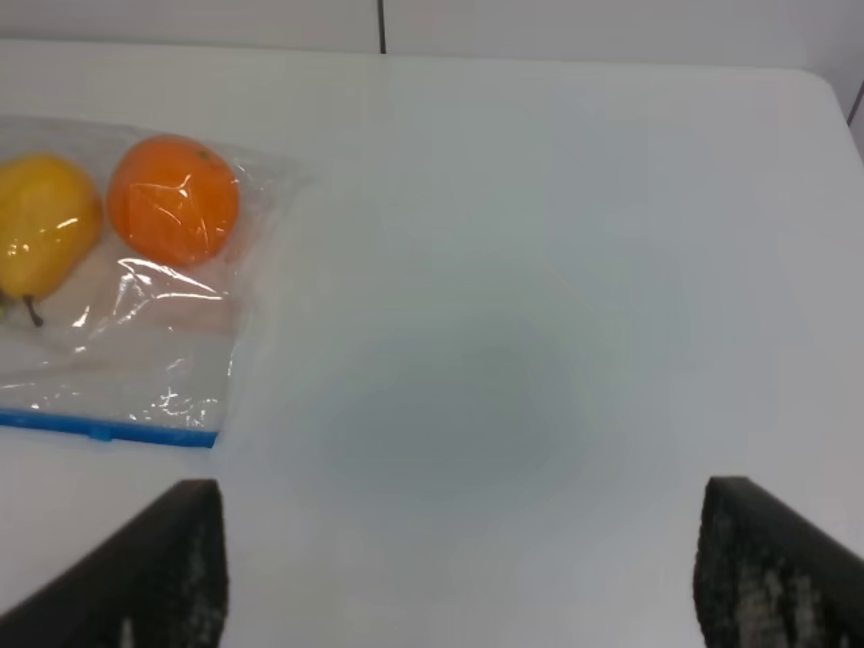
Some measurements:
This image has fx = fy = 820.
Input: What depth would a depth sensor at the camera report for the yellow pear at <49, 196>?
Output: Roughly 483 mm
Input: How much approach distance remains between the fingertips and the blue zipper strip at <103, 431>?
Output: Roughly 290 mm
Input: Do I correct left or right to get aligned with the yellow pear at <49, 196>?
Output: Left
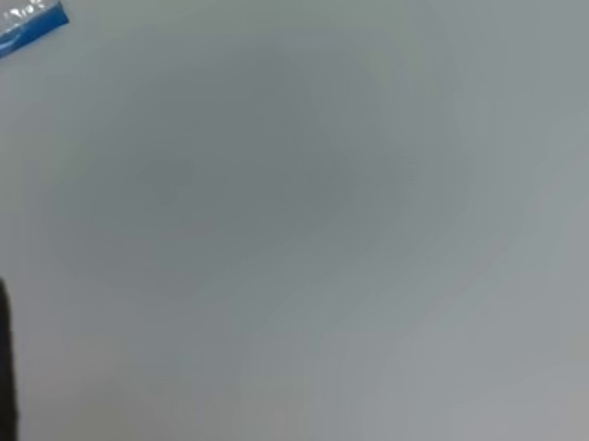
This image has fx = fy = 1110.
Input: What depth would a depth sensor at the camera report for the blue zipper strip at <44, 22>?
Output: Roughly 495 mm
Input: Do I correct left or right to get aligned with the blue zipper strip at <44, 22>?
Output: Left
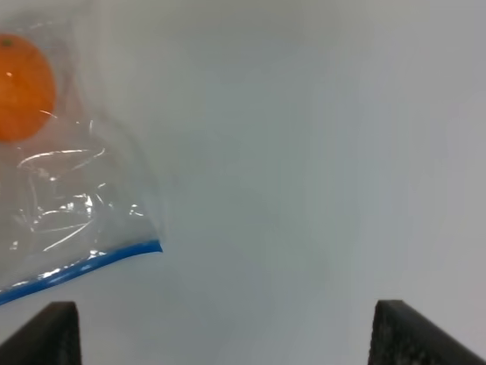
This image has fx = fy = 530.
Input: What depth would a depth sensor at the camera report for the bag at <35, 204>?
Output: Roughly 414 mm
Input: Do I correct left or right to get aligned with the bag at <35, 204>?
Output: Left
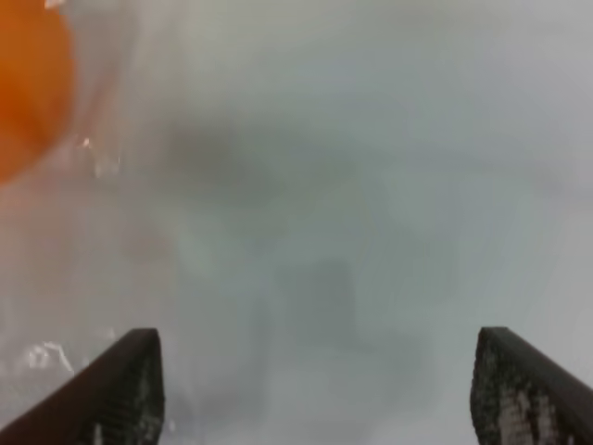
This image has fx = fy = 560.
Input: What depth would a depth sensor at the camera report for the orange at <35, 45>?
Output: Roughly 166 mm
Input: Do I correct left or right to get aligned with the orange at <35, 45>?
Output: Left
